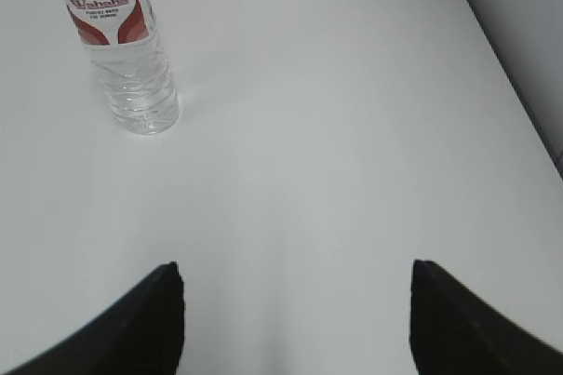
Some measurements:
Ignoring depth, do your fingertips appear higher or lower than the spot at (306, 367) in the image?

higher

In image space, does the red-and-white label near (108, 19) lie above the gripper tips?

yes

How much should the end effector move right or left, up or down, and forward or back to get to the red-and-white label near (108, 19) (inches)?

left 5.3 inches, then up 2.1 inches, then forward 10.8 inches

